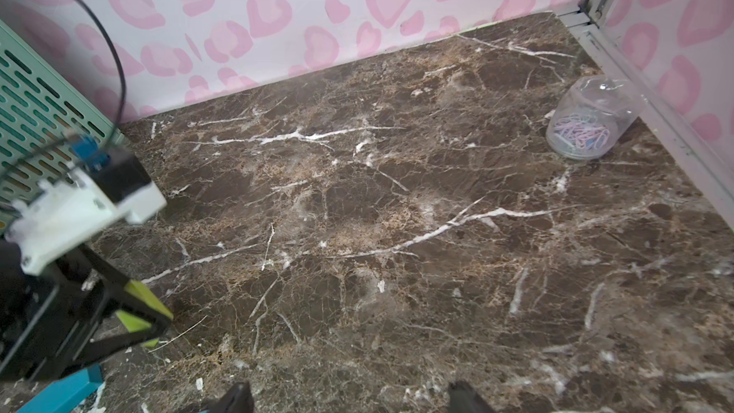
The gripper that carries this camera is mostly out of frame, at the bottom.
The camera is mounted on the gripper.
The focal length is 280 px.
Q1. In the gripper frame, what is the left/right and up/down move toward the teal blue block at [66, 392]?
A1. 272 millimeters to the left and 155 millimeters down

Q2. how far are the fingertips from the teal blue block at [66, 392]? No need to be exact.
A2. 333 millimeters

